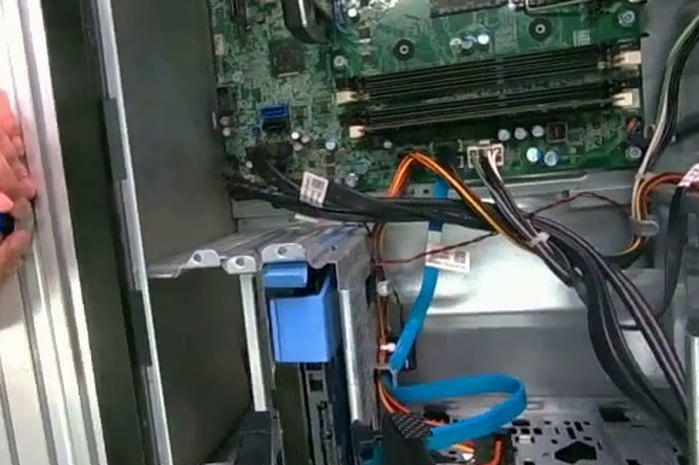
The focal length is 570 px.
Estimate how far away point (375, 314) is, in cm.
29.4
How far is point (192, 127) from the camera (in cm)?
32.1
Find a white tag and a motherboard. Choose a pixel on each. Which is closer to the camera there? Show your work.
White tag: at (313, 191), depth ≈ 28.5 cm
Motherboard: at (449, 14), depth ≈ 32.3 cm
Compare the depths: 28.5 < 32.3
Closer: white tag
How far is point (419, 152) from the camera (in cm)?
31.3
